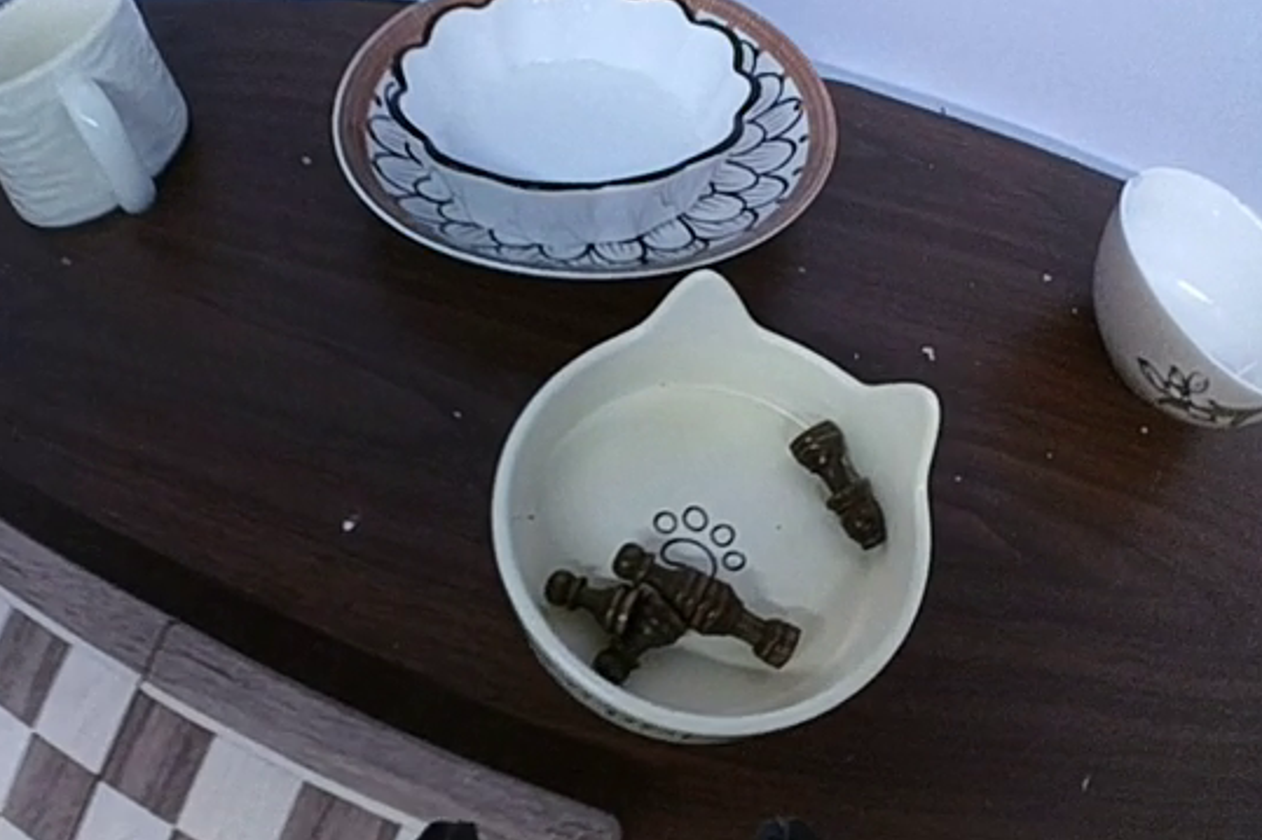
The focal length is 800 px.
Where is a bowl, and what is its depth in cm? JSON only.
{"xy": [652, 443], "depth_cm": 26.0}
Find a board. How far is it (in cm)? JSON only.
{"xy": [141, 822], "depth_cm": 18.0}
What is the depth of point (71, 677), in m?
0.20
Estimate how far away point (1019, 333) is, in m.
0.30
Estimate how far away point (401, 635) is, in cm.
23.7
